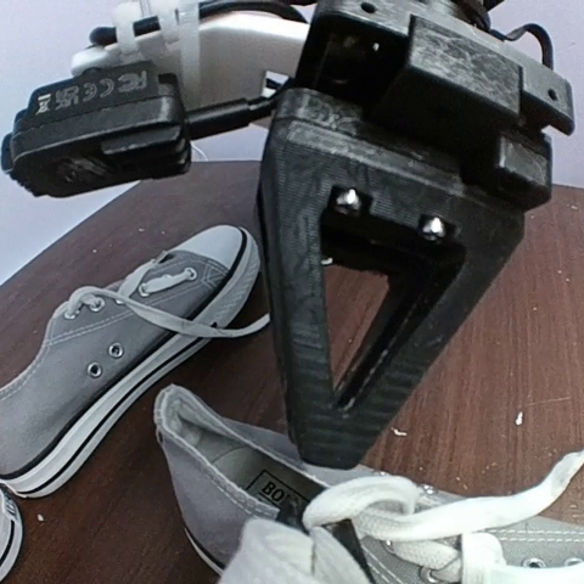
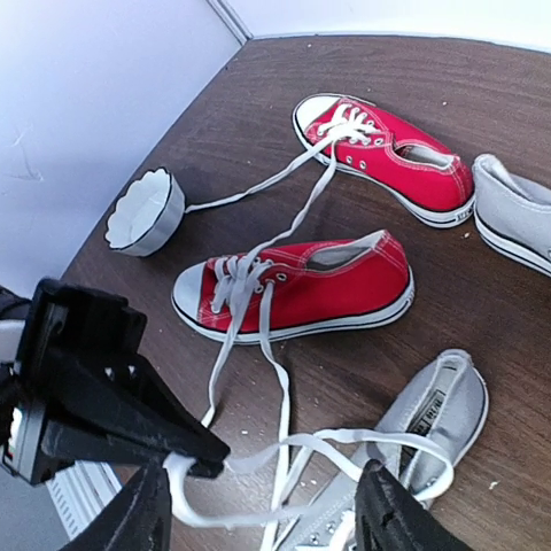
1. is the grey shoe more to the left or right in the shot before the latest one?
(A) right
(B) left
(B) left
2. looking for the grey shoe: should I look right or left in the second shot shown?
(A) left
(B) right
(B) right
